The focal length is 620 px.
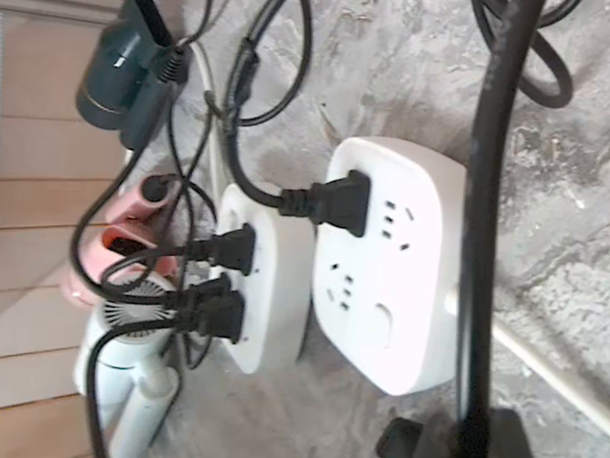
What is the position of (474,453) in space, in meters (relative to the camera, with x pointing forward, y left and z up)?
(0.087, -0.023, -0.028)

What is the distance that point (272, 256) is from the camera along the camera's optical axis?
394 mm

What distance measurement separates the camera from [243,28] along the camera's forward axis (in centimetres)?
51.9

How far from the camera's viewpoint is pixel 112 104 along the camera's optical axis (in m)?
0.703

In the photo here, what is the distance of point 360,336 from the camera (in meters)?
0.310

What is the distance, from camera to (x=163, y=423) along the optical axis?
689 mm

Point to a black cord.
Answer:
(493, 88)

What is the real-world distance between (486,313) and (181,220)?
58.1 cm

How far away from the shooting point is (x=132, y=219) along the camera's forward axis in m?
0.682

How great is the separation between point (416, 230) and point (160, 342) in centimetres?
42.0

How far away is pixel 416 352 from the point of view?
27.1cm

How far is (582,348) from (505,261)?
4.9 cm

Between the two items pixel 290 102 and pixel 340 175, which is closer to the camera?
pixel 340 175

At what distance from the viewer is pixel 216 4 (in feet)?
1.892

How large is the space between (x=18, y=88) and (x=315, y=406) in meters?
0.647

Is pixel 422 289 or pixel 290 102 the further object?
pixel 290 102

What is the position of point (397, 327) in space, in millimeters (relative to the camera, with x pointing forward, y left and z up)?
(282, -42, -40)

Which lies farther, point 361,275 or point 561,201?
point 361,275
